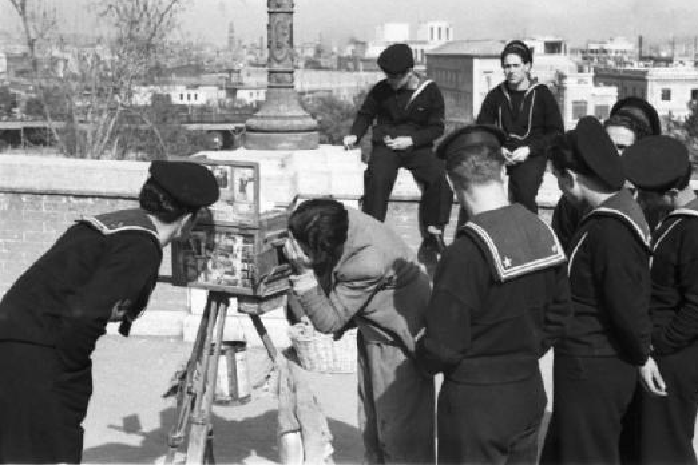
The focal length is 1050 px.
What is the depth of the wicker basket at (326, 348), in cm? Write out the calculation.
Edges: (288, 336), (356, 362)
Physical size ≈ 40.2 cm
Size in the image = √((356 − 288)² + (362 − 336)²) = 73 px
Depth = focal length × physical size / size in the image = 1050 × 40.2 / 73 = 578.2 cm
